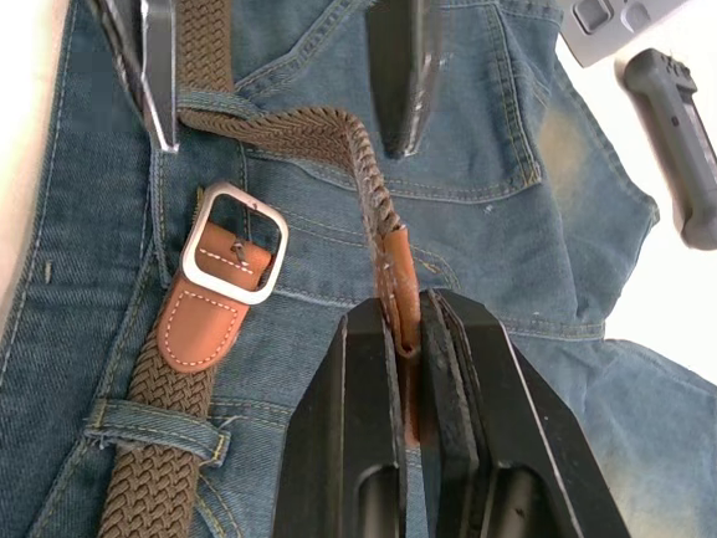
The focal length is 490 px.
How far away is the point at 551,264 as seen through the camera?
0.322 metres

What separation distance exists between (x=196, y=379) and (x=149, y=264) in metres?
0.050

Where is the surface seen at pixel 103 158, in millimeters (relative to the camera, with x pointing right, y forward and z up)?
(-105, 206, 46)

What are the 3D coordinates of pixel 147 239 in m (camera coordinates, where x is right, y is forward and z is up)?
(-0.086, 0.203, 0.012)

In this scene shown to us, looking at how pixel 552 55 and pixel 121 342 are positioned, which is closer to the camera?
pixel 121 342

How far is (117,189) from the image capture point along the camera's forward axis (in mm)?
204

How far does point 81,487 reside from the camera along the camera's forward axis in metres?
0.166

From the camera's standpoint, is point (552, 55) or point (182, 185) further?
point (552, 55)

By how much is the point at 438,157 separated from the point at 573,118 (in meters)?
0.190

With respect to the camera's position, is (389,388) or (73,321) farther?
(73,321)

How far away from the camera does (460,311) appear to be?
0.266ft

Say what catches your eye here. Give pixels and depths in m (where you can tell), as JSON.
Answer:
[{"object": "square silver buckle", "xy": [235, 241], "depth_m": 0.206}, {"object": "dark brown braided belt", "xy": [347, 141]}]

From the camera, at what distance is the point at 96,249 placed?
194 millimetres

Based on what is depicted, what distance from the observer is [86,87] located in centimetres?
21.2

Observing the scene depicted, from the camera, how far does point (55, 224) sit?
0.193m

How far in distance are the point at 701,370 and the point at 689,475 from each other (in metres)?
0.107

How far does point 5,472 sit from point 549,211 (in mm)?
321

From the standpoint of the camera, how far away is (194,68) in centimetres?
22.6
